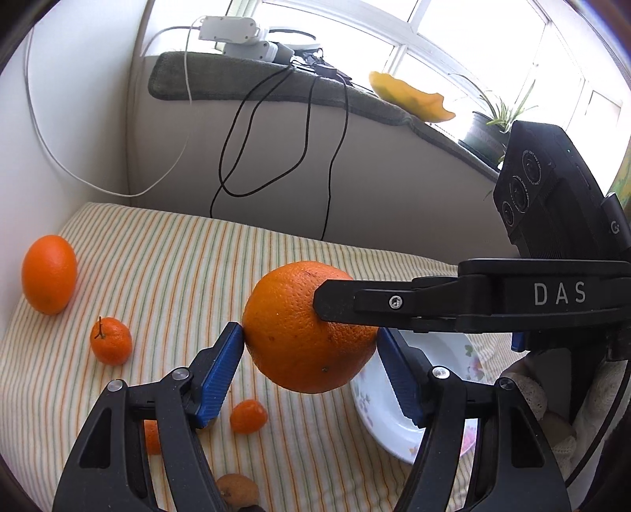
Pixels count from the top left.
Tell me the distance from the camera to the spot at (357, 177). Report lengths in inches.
16.1 inches
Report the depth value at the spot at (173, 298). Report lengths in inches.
7.6 inches
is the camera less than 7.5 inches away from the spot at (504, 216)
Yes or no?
yes
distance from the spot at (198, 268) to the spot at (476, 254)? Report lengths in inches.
28.9 inches
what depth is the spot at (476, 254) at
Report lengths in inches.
24.3 inches
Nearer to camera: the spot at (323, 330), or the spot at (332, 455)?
the spot at (323, 330)
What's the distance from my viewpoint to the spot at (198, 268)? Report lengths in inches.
8.9 inches
